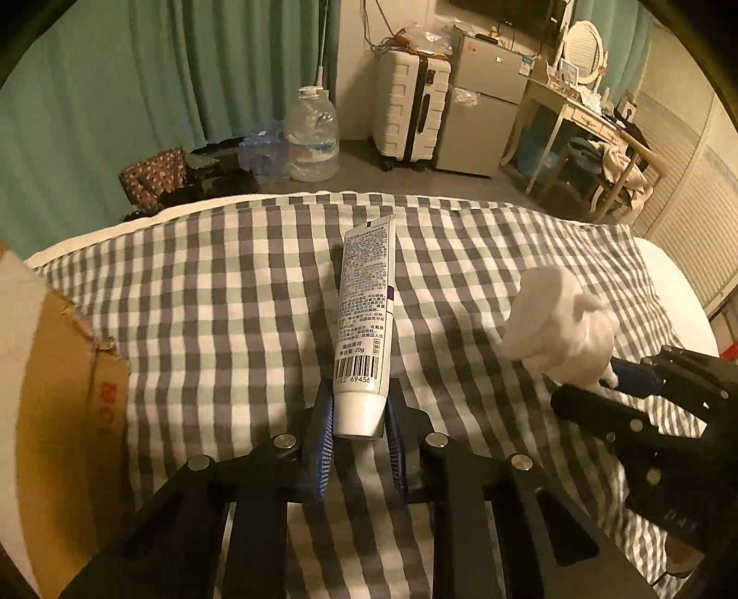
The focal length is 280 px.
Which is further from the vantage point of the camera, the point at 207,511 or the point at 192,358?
the point at 192,358

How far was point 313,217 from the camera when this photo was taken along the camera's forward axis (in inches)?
7.20

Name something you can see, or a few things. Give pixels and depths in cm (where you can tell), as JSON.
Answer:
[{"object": "small fridge", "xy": [480, 125], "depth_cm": 105.2}, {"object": "open cardboard box", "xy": [60, 392]}, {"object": "white tube", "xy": [367, 295], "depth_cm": 12.2}, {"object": "white suitcase", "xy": [411, 106], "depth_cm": 98.7}, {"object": "water jug", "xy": [312, 138]}, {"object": "toy", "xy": [558, 318], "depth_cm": 8.8}]

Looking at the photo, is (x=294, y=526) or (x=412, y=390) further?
(x=412, y=390)

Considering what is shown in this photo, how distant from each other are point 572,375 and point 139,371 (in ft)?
0.75

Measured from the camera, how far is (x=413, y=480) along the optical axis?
0.214ft

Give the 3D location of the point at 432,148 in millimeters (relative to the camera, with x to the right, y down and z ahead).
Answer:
(371, -824, 1191)

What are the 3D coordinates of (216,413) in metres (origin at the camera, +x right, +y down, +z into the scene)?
(-0.072, 0.050, 0.127)

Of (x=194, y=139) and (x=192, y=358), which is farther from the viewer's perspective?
(x=194, y=139)

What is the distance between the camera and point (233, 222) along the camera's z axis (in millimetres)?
173

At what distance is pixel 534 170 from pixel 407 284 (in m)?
1.73

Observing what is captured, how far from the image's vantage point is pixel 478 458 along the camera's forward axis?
70 mm

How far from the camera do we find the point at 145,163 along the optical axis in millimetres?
907

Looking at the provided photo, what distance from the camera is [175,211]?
18.2cm

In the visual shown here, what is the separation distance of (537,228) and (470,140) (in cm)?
128.4

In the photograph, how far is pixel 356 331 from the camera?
0.12 metres

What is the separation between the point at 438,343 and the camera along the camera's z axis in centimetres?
15.4

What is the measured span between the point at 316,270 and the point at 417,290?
62 millimetres
